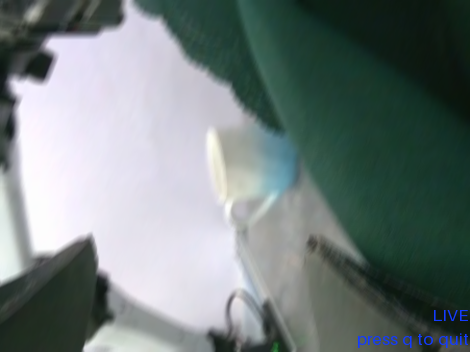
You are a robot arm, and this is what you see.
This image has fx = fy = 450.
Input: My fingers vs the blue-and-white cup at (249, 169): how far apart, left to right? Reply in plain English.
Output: About 5.2cm to the right.
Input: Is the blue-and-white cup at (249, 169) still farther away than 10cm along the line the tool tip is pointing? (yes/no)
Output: yes
